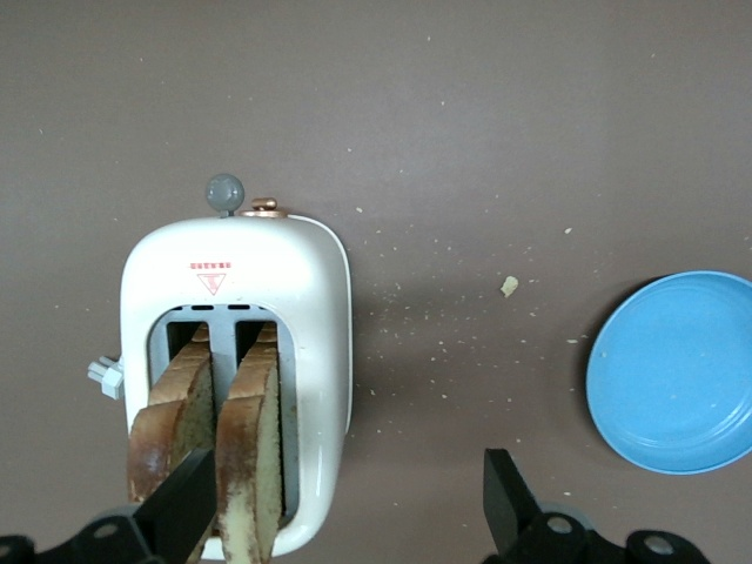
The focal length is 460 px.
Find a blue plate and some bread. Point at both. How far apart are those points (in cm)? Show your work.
Blue plate: pixel (670, 369), depth ≈ 44.0 cm
Bread: pixel (249, 464), depth ≈ 21.2 cm
Offset across the image ≈ 34.4 cm
Depth offset = 44.0 - 21.2 = 22.8 cm
Straight-line distance = sqrt(offset across the image^2 + depth offset^2) = sqrt(34.4^2 + 22.8^2) = 41.3 cm
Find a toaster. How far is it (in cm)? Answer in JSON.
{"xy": [236, 270], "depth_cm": 26.4}
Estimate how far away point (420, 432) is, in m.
0.450
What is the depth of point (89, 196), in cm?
41.3
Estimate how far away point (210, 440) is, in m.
0.276
